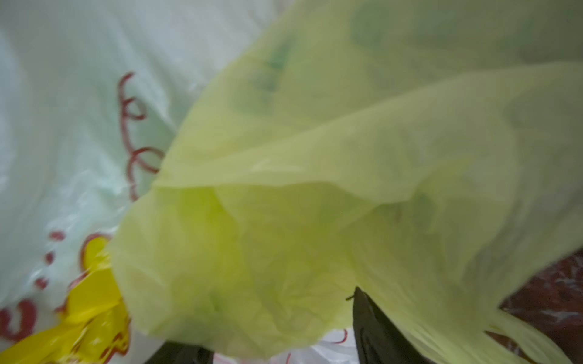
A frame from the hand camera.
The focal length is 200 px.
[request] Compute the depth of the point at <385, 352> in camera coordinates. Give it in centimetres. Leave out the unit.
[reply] 6.6
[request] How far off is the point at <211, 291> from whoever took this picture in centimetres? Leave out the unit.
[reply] 9.6
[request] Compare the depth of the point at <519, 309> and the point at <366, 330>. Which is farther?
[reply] point at <519, 309>
